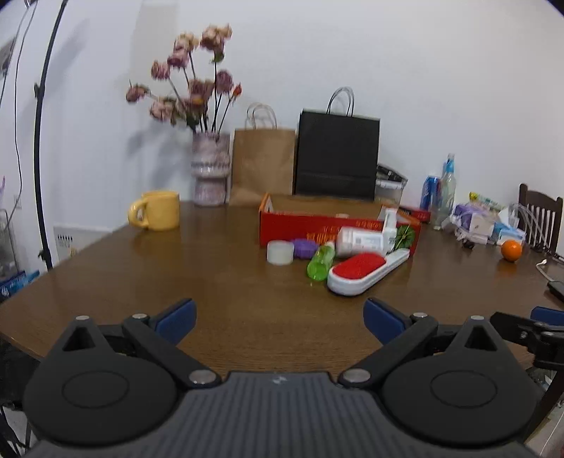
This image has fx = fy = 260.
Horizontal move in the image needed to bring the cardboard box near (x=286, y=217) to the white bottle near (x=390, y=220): right.
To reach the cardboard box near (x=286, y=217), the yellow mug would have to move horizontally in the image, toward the right.
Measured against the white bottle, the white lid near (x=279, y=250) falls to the left in the image.
